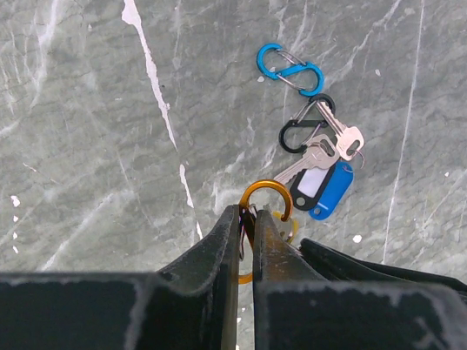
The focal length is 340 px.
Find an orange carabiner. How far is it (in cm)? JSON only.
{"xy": [247, 219], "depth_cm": 15.4}
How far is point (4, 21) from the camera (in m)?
0.19
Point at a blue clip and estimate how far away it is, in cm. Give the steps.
Pixel: (297, 65)
Opposite edges: (284, 81), (297, 57)
Apparent size = √((297 − 284)² + (81 − 57)²) = 27 px
True size ≈ 2.0 cm
Depth = focal length × true size / apparent size = 340 × 2.0 / 27 = 25.2 cm
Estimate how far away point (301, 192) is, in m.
0.24
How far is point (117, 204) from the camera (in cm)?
22.3
